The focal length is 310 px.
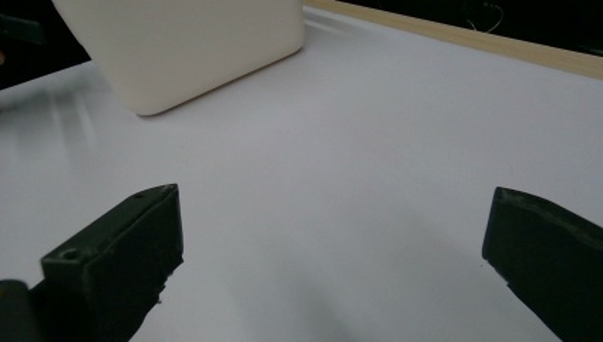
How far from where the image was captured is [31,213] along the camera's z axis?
0.268 meters

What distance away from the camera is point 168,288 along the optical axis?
0.630 feet

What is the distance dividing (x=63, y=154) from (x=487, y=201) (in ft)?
1.311

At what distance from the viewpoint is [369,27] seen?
434mm

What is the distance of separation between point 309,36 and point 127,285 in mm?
441

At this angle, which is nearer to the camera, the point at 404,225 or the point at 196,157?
the point at 404,225

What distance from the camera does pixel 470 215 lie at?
194mm

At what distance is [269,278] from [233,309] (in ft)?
0.086

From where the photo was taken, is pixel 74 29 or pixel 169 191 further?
pixel 74 29

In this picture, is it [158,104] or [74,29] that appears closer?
[74,29]

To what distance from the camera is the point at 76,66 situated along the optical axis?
1.733 ft

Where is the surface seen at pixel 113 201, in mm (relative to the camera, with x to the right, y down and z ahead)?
(-159, 26, 260)

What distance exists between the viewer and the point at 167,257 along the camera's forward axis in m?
0.080

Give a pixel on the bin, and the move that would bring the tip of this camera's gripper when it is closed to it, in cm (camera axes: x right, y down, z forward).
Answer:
[181, 43], offset (-13.1, -13.6, 20.1)

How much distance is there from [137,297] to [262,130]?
0.783 feet

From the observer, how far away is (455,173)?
0.221 m

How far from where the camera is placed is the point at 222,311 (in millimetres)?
176

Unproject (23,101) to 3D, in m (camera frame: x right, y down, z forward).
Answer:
(-0.409, -0.101, 0.453)
